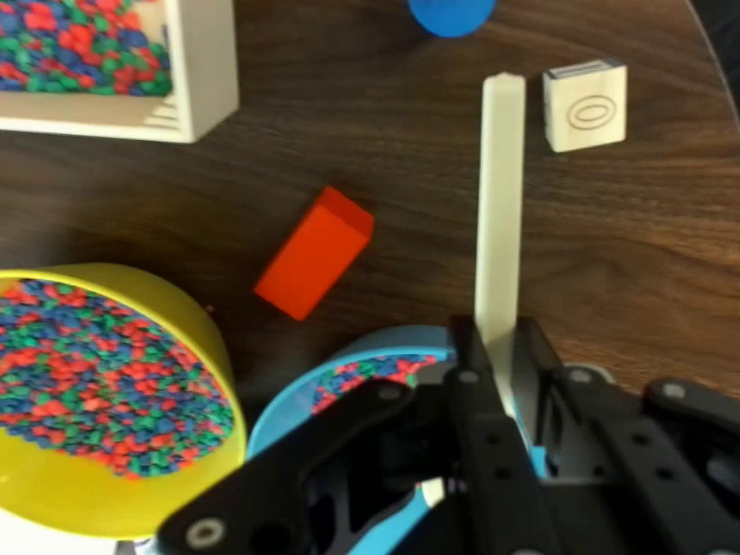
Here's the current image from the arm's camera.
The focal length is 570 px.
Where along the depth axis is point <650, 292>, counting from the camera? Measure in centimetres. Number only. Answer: 30.1
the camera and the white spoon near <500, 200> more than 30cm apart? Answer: No.
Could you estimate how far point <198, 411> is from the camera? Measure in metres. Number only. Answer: 0.331
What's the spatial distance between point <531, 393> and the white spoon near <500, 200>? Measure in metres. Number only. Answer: 0.052
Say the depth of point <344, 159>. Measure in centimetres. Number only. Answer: 28.1
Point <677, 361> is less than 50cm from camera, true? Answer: Yes.
